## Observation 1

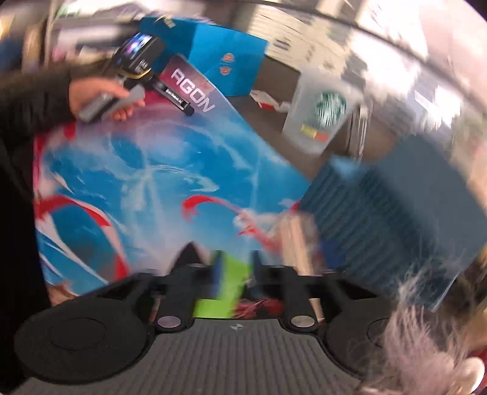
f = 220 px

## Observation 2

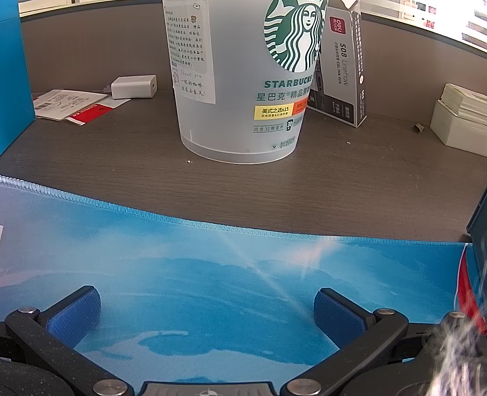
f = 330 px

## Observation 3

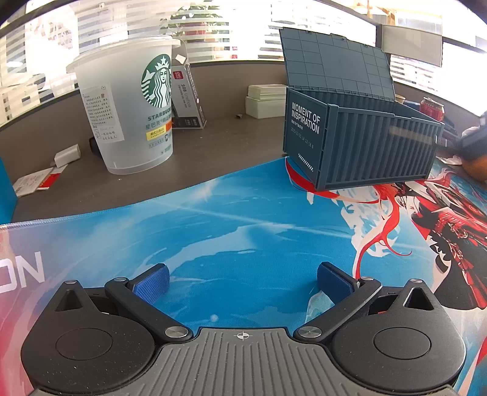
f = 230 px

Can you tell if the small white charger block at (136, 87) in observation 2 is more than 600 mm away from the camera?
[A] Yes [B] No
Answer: B
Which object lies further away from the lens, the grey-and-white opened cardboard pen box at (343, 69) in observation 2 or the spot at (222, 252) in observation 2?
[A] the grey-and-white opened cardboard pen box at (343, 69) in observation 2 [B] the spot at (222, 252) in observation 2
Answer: A
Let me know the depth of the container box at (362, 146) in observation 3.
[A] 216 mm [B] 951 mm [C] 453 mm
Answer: A
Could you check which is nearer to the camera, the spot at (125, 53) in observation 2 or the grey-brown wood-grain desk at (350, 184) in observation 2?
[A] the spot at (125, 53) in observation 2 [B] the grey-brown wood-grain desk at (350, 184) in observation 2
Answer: B
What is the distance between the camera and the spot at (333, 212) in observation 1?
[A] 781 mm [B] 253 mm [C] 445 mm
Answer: B
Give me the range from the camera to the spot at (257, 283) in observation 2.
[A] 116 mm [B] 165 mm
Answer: B
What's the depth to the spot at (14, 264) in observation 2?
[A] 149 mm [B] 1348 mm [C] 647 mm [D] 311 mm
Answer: A
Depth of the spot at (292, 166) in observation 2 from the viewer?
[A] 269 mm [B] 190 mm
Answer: A
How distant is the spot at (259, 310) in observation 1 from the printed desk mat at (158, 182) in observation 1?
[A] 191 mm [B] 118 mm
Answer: A
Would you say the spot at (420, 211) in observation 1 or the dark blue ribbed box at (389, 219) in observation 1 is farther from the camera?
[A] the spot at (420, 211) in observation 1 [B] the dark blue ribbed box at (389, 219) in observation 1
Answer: B
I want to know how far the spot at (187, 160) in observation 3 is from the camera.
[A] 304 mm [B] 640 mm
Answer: A
